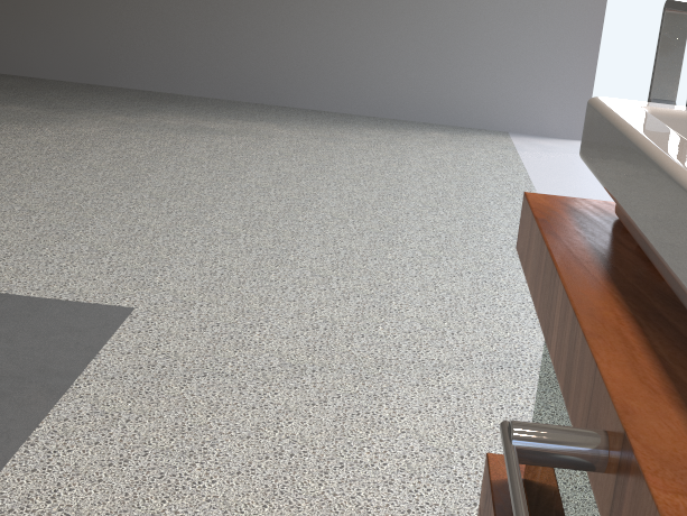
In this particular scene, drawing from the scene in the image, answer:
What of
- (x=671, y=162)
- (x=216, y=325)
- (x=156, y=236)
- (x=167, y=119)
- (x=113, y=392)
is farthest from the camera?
(x=167, y=119)

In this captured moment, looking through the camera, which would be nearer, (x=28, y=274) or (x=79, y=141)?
(x=28, y=274)

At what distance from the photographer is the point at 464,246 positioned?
11.9ft

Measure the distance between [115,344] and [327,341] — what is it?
1.76 ft

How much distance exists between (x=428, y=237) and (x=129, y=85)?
10.6 feet

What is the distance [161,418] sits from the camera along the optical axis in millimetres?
2164

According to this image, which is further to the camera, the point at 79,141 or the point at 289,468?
the point at 79,141

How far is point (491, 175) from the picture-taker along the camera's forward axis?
192 inches

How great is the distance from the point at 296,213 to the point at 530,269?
265 cm

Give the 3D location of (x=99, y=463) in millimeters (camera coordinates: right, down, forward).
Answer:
(-464, 391, 1970)

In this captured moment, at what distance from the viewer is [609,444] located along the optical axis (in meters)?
0.73

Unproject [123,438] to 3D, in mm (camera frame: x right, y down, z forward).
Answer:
(-441, 361, 2071)

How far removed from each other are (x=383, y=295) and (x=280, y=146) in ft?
7.09

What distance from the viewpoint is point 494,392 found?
95.8 inches

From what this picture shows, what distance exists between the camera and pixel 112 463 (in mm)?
1975

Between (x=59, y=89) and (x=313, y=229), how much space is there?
117 inches

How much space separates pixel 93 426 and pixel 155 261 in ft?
3.56

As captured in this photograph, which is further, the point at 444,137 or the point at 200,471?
the point at 444,137

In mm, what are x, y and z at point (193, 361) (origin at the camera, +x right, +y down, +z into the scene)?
(-360, 248, 2453)

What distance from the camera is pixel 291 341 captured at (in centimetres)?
263

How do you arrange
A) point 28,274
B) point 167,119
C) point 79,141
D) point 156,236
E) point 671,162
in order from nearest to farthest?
point 671,162 → point 28,274 → point 156,236 → point 79,141 → point 167,119

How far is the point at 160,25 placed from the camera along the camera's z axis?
6.16 meters

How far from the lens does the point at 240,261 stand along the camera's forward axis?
3.21 m
